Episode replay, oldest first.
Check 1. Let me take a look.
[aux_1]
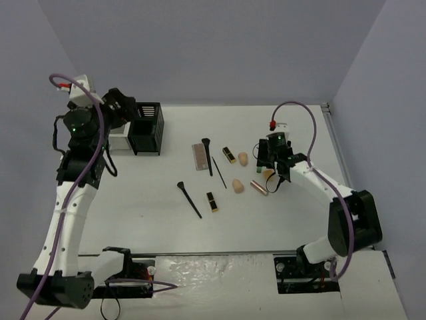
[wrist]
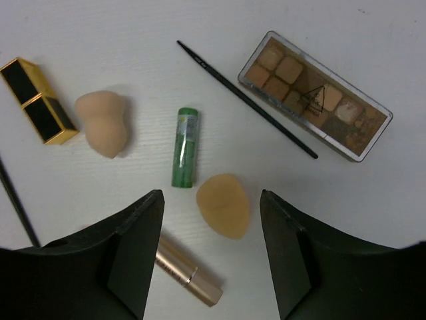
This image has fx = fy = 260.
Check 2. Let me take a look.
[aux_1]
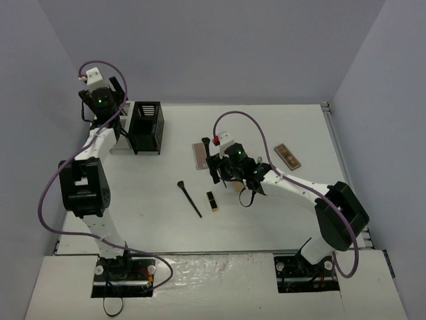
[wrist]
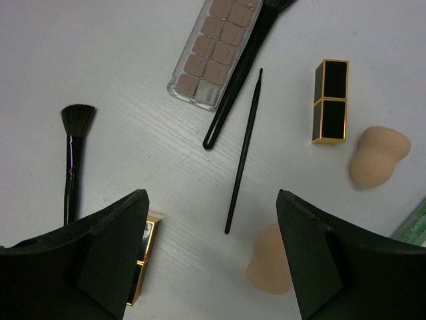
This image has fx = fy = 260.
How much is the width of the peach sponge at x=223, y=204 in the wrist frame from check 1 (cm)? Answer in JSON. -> {"value_cm": 3.9}
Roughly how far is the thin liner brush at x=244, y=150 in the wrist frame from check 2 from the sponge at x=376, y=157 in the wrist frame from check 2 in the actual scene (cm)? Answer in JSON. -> {"value_cm": 11.1}
